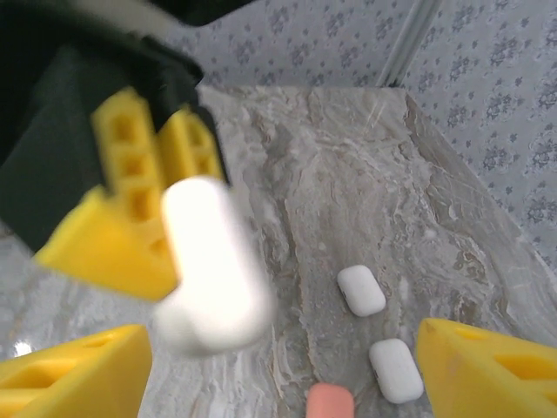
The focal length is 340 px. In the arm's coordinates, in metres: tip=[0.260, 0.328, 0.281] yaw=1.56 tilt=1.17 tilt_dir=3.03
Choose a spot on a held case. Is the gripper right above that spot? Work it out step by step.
Held case: at (209, 261)
Going straight down, the gripper lands: below the image
Gap right in the image ≈ -0.022 m
Gap up in the image ≈ 0.022 m
Image right, in the arm's axes = (cos(yaw), sin(yaw)) = (cos(1.56), sin(1.56)) = (0.011, 1.000)
Image up, in the arm's axes = (-sin(yaw), cos(yaw)) = (-1.000, 0.011)
Move = gap right * image right + gap up * image up = -0.022 * (0.011, 1.000) + 0.022 * (-1.000, 0.011) = (-0.022, -0.022) m
Target = tip + move = (0.260, 0.328) + (-0.022, -0.022) = (0.238, 0.306) m
Length of the move = sqrt((-0.022)^2 + (-0.022)^2) = 0.031 m
Lined up (within 0.02 m)? 0.031 >= 0.02, so no
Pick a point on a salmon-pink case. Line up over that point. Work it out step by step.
Salmon-pink case: at (329, 402)
Going straight down, the gripper lands: below the image
Gap right in the image ≈ 0.098 m
Gap up in the image ≈ 0.034 m
Image right, in the arm's axes = (cos(yaw), sin(yaw)) = (cos(1.56), sin(1.56)) = (0.011, 1.000)
Image up, in the arm's axes = (-sin(yaw), cos(yaw)) = (-1.000, 0.011)
Move = gap right * image right + gap up * image up = 0.098 * (0.011, 1.000) + 0.034 * (-1.000, 0.011) = (-0.033, 0.098) m
Target = tip + move = (0.260, 0.328) + (-0.033, 0.098) = (0.227, 0.426) m
Length of the move = sqrt((-0.033)^2 + 0.098^2) = 0.103 m
Lined up to begin with (within 0.02 m)? 0.103 >= 0.02, so no
